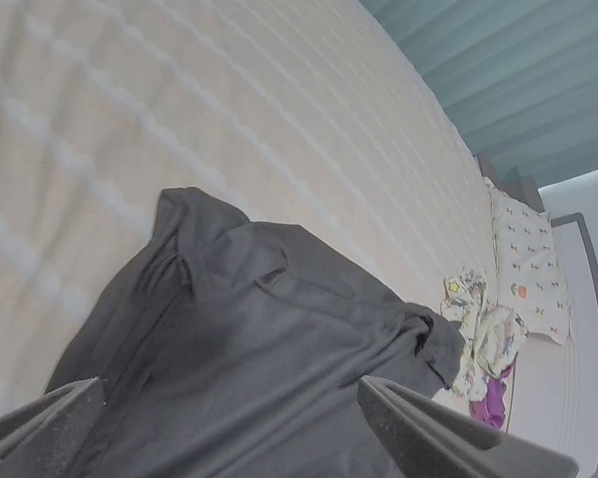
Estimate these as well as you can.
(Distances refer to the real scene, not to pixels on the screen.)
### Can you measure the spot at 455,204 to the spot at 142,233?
825 millimetres

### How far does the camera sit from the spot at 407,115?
694 millimetres

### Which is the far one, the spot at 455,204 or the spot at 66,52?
the spot at 455,204

